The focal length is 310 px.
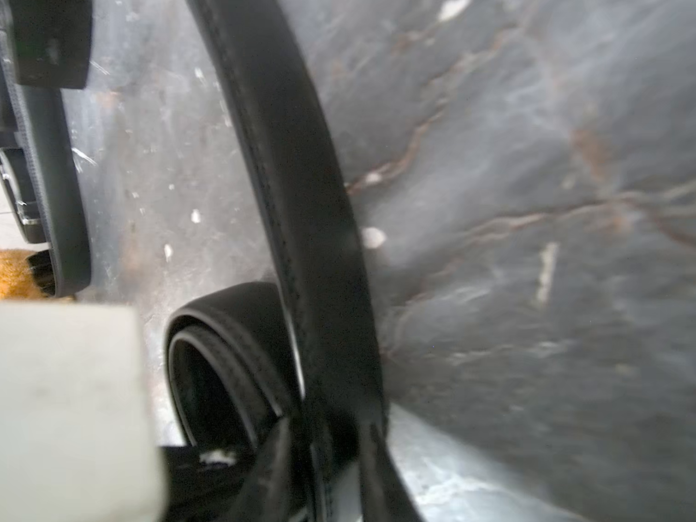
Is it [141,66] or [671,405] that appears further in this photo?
[141,66]

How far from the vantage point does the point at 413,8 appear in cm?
7.5

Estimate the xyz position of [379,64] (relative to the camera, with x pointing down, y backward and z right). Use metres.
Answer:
(-0.049, -0.083, 0.008)

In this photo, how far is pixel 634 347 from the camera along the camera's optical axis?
0.066 m

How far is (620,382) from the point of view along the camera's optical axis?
68 millimetres

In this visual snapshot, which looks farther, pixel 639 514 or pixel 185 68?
pixel 185 68

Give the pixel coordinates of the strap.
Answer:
[287,126]

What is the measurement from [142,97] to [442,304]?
187 millimetres

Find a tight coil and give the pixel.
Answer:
[229, 356]

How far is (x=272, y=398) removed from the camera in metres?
0.095

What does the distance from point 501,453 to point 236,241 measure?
125 mm

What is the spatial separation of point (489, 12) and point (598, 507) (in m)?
0.108

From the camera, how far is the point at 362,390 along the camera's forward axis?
10.0 cm

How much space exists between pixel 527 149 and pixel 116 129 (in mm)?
242

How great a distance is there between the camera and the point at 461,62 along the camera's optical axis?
0.234 ft

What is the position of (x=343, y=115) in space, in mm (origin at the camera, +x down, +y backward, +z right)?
(-41, -93, -2)

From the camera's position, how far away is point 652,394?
6.6 cm

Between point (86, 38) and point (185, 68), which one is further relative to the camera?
point (86, 38)

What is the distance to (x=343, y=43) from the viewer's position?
0.087 meters
